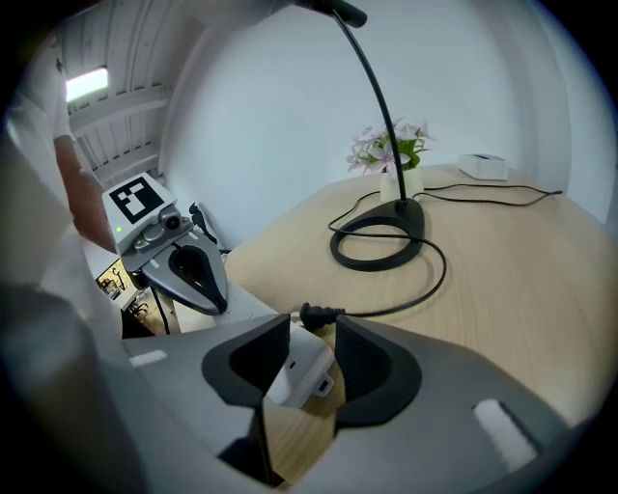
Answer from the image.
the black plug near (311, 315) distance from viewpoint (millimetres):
127
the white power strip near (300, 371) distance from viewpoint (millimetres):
88
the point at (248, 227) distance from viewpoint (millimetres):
1716
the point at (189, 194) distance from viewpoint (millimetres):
2150
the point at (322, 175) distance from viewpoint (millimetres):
890
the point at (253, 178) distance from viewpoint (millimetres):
1191
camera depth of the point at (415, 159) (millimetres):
239
